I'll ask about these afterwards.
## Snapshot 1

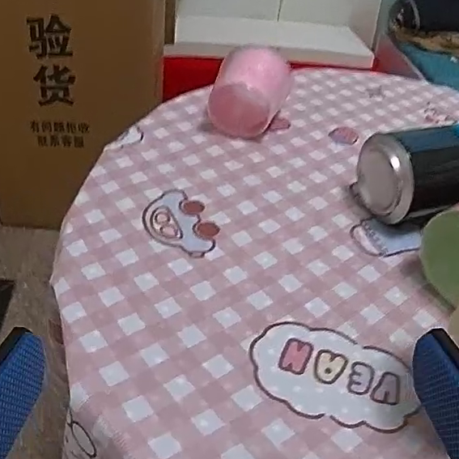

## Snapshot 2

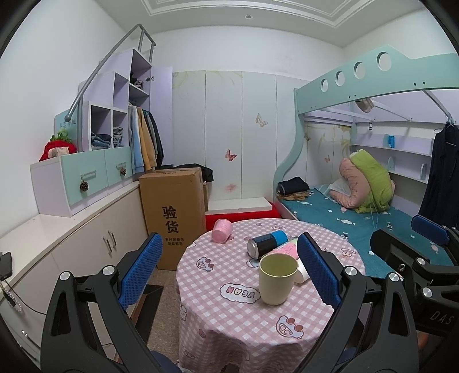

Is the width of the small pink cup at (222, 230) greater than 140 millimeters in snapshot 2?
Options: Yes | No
No
